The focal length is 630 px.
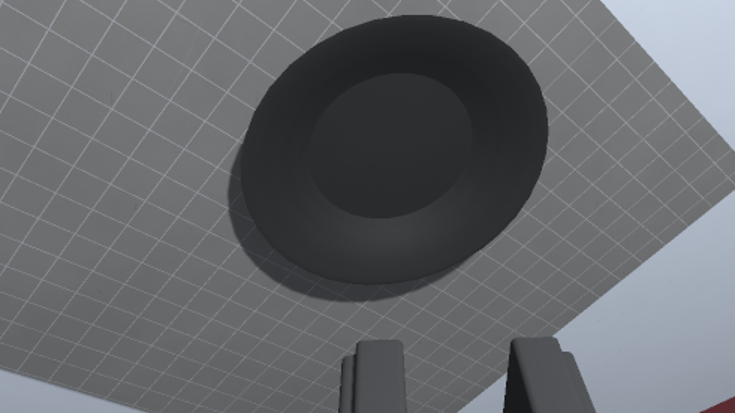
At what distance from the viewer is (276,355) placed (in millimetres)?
391

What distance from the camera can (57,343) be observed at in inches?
13.82

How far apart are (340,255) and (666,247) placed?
218mm

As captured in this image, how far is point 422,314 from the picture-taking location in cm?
39.4

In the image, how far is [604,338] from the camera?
44.9cm

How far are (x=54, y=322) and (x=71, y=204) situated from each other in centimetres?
8.1

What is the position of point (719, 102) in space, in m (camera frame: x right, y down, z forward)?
(0.190, -0.056, 0.342)

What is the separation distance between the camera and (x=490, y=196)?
0.330 meters

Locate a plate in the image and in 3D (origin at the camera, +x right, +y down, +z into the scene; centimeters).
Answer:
[394,150], at (1.3, -2.8, 31.3)

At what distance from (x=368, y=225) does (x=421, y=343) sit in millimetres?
114

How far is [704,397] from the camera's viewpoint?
0.524 m

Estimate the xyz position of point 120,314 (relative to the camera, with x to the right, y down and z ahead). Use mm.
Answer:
(-136, 60, 348)

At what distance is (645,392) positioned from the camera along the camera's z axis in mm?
503

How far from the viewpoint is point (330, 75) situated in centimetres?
27.5

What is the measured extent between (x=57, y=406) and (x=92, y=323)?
3.05 inches
